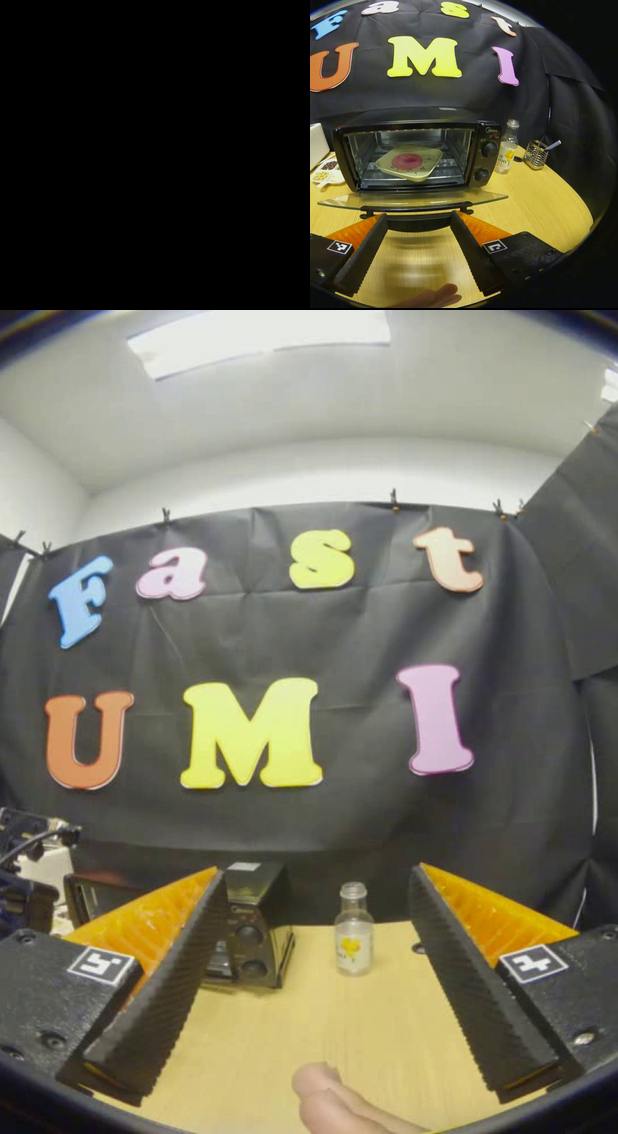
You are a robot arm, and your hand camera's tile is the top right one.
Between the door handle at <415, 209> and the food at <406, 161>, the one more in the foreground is the door handle.
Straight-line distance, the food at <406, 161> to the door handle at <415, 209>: twenty centimetres.
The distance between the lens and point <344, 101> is thirty-seven centimetres.
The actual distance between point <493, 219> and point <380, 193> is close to twenty-seven centimetres.
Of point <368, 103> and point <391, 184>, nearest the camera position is point <391, 184>.
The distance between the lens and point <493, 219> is twenty-seven centimetres.
